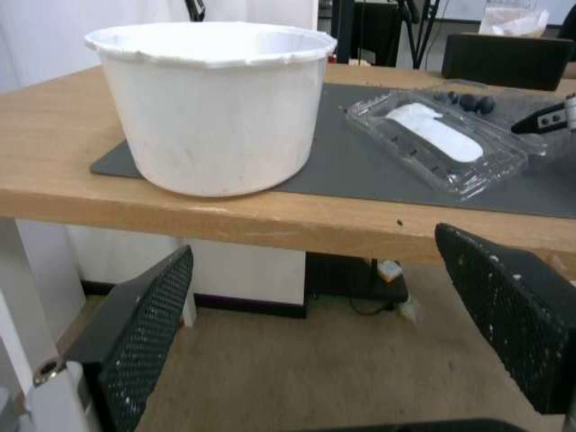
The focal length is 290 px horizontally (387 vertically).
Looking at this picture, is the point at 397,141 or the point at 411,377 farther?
the point at 411,377

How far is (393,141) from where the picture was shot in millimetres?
339

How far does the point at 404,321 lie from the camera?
118.2 centimetres

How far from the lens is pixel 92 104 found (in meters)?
0.44

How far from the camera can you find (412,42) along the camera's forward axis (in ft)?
6.04

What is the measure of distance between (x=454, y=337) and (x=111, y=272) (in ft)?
4.63

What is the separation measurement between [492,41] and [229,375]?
1028 mm

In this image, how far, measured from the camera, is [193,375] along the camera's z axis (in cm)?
99.2

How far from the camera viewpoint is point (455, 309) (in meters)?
1.24

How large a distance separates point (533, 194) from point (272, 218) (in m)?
0.26

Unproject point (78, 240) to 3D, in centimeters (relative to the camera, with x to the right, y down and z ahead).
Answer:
(-85.0, 6.8, 116.3)

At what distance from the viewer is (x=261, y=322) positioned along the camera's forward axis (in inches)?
45.52

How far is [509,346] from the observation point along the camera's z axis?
0.263ft

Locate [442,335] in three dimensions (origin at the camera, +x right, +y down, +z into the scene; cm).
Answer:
(61.2, 34.8, 114.9)

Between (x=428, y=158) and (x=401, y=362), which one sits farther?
(x=401, y=362)

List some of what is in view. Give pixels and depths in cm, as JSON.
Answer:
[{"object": "lid", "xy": [438, 135], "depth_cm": 31.3}]

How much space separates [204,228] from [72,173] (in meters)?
0.15

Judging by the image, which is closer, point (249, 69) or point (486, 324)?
point (486, 324)
